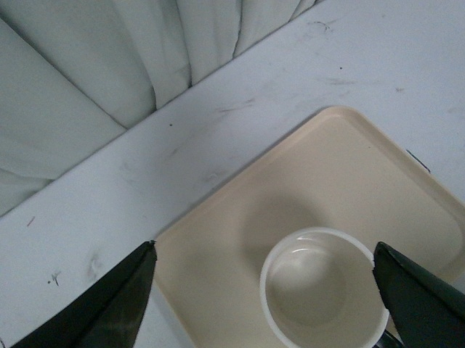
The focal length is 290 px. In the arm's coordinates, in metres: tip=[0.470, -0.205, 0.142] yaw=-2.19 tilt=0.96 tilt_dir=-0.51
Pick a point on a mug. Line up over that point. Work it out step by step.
Mug: pixel (323, 291)
Where the gripper would land: (266, 277)
Offset right in the picture: about 0.053 m
Offset up in the picture: about -0.006 m
Picture right, in the arm's axes = (cos(yaw), sin(yaw)) = (cos(-2.19), sin(-2.19)) = (-0.580, -0.814)
Picture up, in the arm's axes = (-sin(yaw), cos(yaw)) = (0.814, -0.580)
Move = offset right * picture right + offset up * picture up = 0.053 * (-0.580, -0.814) + (-0.006) * (0.814, -0.580) = (-0.036, -0.040) m
Goal = tip + move = (0.470, -0.205) + (-0.036, -0.040) = (0.434, -0.245) m
Length of the move = sqrt((-0.036)^2 + (-0.040)^2) = 0.054 m
Lined up already (within 0.02 m)? 0.054 >= 0.02, so no
